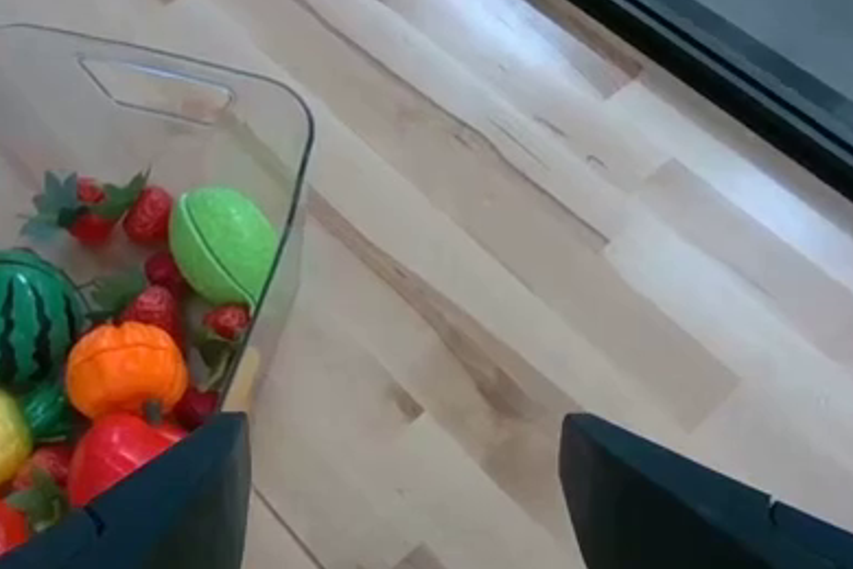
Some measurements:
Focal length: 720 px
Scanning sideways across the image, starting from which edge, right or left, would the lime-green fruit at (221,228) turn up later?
Right.
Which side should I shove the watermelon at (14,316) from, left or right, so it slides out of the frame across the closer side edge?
Right.
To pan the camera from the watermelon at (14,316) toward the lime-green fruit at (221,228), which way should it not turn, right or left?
Left.
